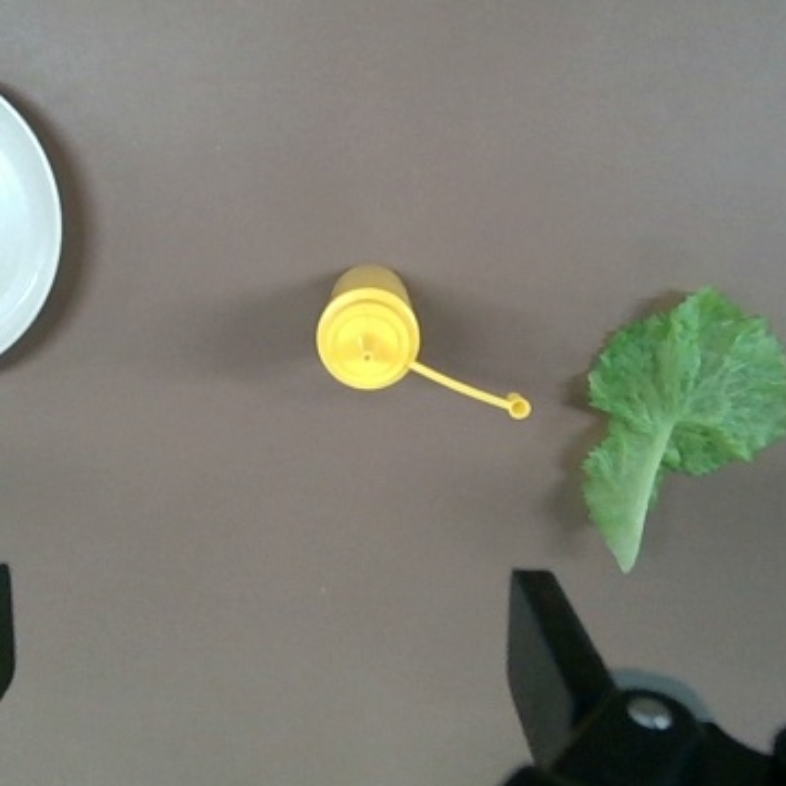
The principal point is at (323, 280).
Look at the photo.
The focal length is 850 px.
Give the coordinates of the green lettuce leaf relative to where the fingertips meet when the gripper is closed, in millimetres, camera axes x right, y down, z forward.
(227, 13, 338)

To reach the yellow squeeze bottle, what x, y, z offset in millimetres should be added to the fingertip position? Axes are the camera's: x right, y down, z forward.
(31, -39, 214)

